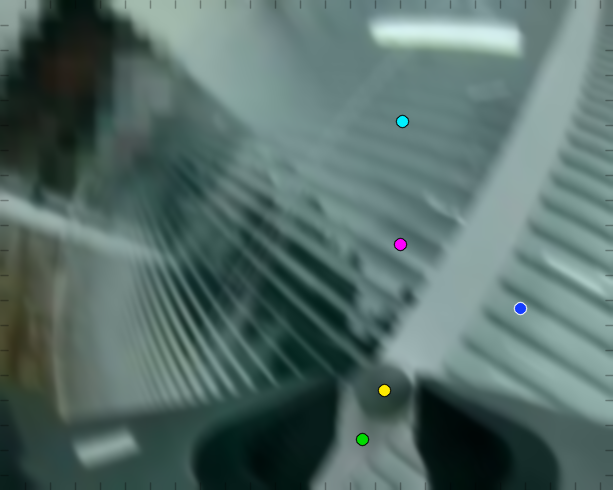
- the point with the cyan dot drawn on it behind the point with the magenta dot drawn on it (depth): 4 centimetres
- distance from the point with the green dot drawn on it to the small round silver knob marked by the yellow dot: 4 centimetres
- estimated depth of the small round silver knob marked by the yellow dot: 10 centimetres
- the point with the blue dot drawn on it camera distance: 10 centimetres
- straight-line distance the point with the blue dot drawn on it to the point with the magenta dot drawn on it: 9 centimetres
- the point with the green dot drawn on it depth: 11 centimetres
